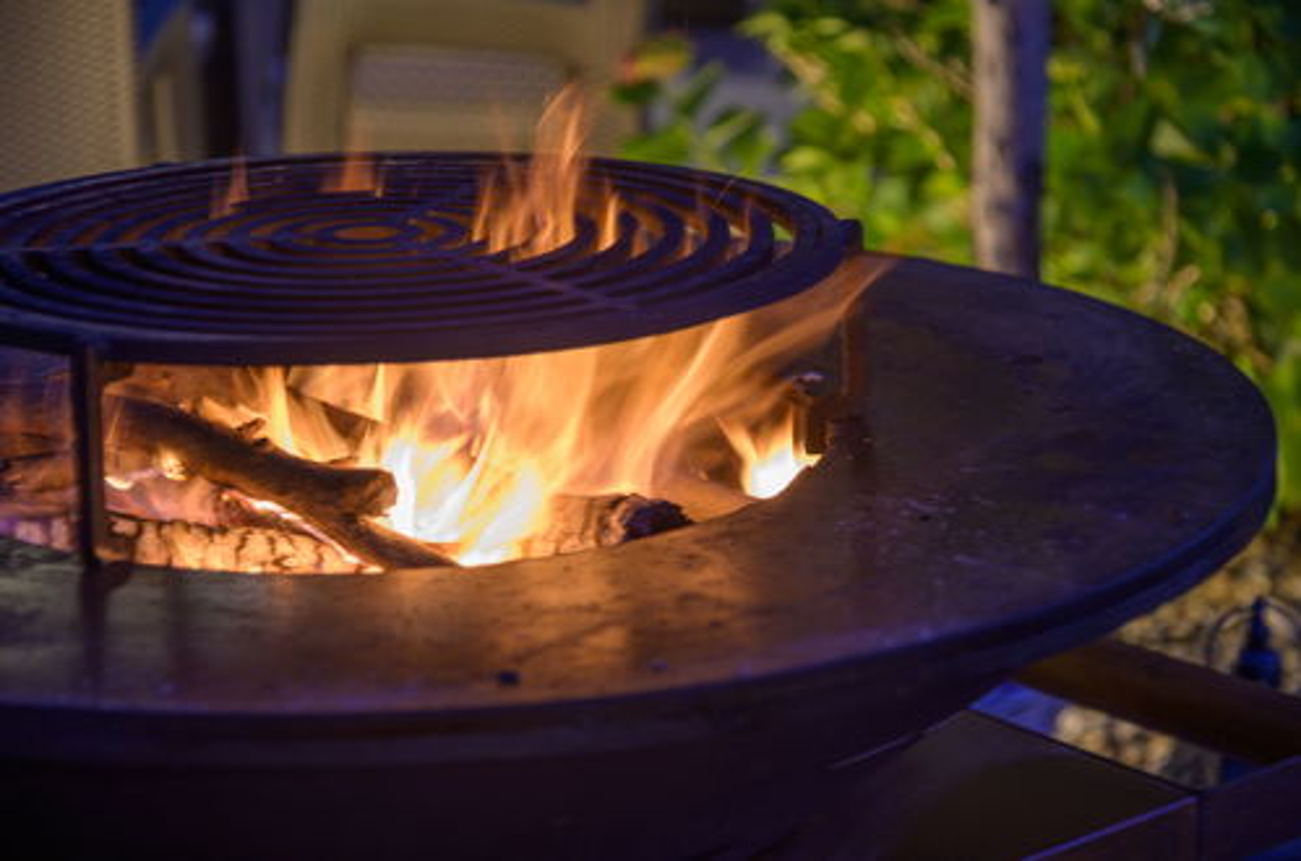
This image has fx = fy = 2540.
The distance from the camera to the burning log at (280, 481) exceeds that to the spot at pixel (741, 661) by 0.8 ft.
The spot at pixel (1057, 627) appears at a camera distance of 4.0 ft.
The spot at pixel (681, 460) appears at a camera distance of 5.0 ft.
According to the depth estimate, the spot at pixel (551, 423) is 5.0 ft from the camera.
